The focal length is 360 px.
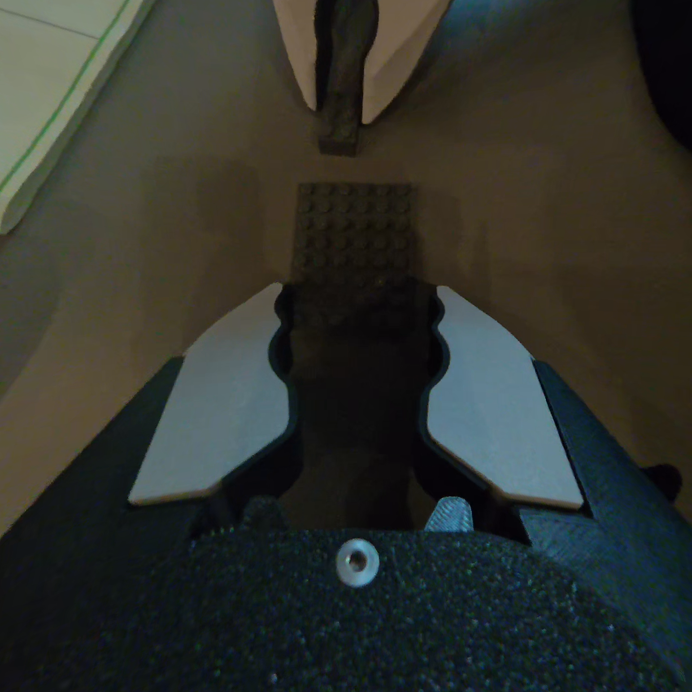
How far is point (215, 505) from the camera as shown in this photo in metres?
0.065

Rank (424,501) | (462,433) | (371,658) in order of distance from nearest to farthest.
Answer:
(371,658) → (462,433) → (424,501)

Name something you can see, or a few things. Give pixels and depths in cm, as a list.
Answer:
- brick (338, 132): 15.1 cm
- open instruction booklet (26, 46): 16.8 cm
- dark grey studded plate (354, 237): 14.9 cm

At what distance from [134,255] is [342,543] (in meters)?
0.151

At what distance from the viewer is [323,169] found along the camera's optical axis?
6.08 inches

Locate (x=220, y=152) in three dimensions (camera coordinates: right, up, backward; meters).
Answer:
(-0.056, 0.088, -0.159)

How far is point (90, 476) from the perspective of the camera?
0.068 metres

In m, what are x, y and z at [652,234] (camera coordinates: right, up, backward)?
(0.128, 0.047, -0.141)

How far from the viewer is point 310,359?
0.478 feet

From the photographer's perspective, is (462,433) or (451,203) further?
(451,203)

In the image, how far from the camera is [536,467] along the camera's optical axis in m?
0.067

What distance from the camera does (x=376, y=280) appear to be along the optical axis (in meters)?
0.146

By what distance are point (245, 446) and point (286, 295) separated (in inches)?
2.58

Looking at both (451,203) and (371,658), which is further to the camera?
(451,203)

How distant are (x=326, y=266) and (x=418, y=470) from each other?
0.094 metres

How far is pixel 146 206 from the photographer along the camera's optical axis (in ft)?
0.519

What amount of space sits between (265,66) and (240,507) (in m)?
0.188

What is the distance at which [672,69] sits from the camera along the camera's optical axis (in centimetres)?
13.7
